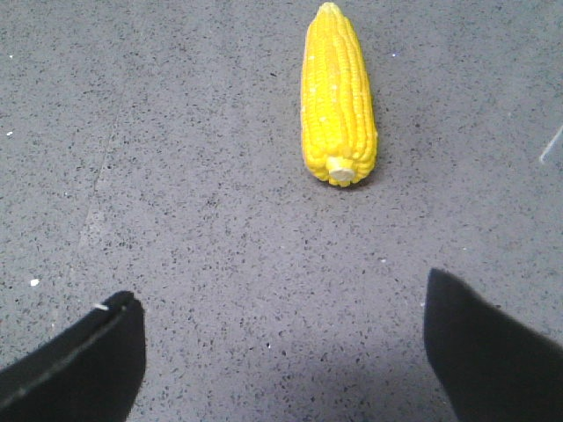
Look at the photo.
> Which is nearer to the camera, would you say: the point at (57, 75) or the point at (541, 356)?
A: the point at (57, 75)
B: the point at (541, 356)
B
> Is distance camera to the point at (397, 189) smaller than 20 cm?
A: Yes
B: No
B
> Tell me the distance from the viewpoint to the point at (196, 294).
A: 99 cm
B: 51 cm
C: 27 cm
C
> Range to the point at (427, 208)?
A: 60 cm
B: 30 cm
B
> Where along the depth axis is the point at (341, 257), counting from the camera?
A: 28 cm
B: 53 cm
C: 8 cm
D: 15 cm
A
